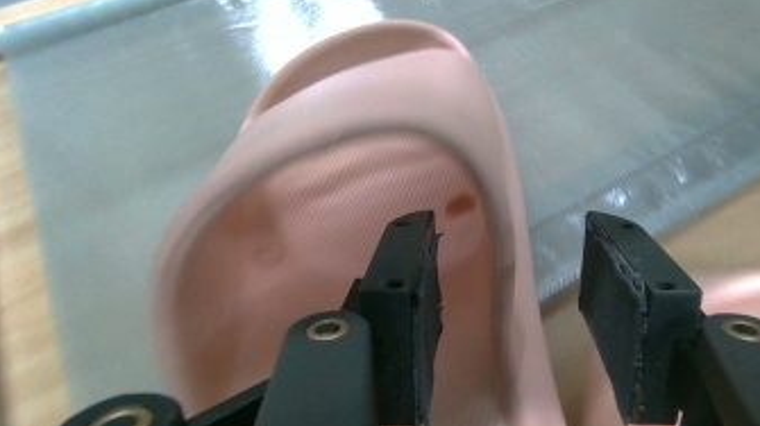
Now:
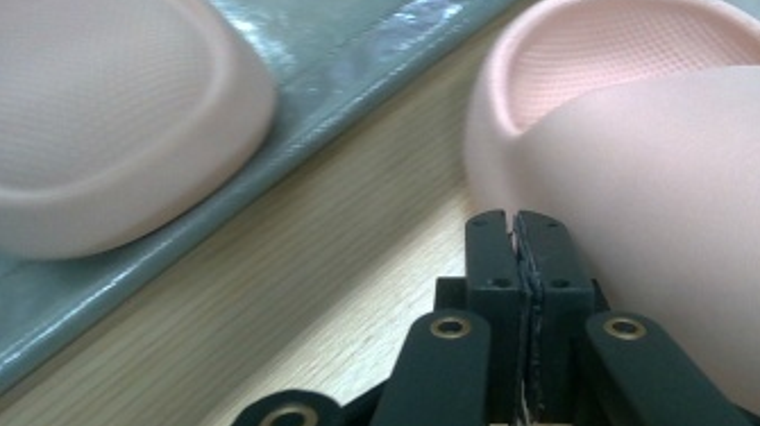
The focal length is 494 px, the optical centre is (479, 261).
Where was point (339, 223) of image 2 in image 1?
[570, 369]
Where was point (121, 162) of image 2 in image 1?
hidden
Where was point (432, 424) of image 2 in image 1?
on the gripper
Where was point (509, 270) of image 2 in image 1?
on the gripper
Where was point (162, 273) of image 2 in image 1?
hidden
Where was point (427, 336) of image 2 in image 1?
on the gripper
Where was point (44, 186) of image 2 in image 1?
hidden
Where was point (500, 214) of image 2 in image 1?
on the gripper
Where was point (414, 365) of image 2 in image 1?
on the gripper
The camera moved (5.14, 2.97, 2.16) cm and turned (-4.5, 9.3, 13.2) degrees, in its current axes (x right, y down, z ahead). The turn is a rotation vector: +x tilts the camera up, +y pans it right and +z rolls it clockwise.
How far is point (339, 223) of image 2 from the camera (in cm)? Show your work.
Same point in image 1: (570, 369)
Lens distortion: small
Corrected for the turn = (570, 369) rotated by (4.5, -9.3, -13.2) degrees = (506, 314)
Disparity in x = 506 - 339 = 167 px
Pixels from centre = 506 - 479 = 27 px
Depth = (focal length × move right - pixels from centre × move ahead) / disparity = (494 × 5.14 - 27 × 2.16) / 167 = (2539.16 - 58.32) / 167 = 2480.84 / 167 = 14.9 cm
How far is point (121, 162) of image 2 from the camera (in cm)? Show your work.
Same point in image 1: hidden, so can't triangulate
Depth by eye ≈ 11.8 cm
